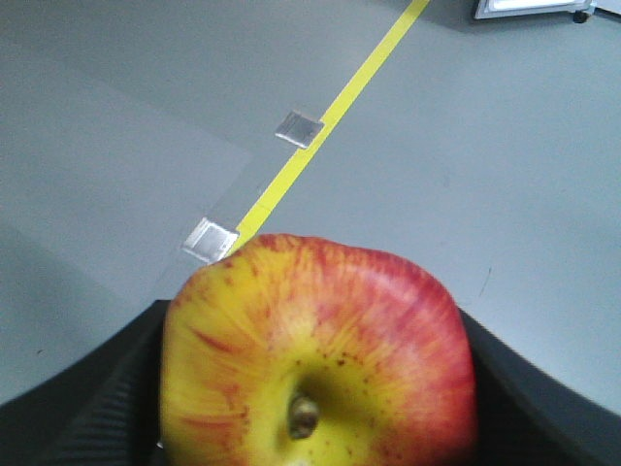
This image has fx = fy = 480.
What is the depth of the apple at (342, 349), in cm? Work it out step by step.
Physical size ~ 6.2 cm
Opposite edges: (163, 349), (469, 349)
Size in pixels = 469 - 163 = 306 px
Depth = focal length * physical size / size in pixels = 480 * 6.2 / 306 = 9.7 cm
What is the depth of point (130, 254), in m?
1.277
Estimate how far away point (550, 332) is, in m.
1.133
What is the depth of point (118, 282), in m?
1.238
